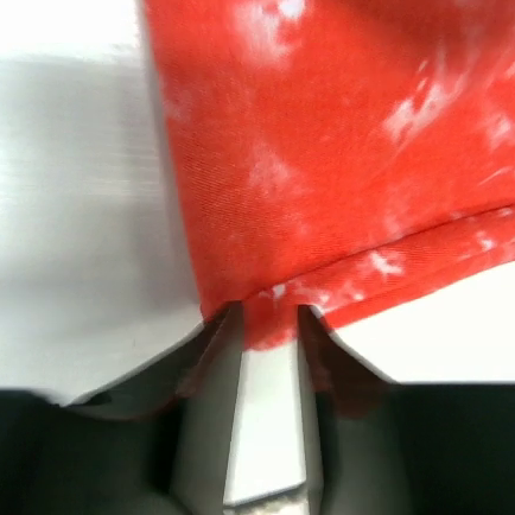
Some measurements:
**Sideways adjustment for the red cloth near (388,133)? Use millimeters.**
44 mm right

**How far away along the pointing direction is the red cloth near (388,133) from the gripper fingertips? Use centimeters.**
6.9 cm

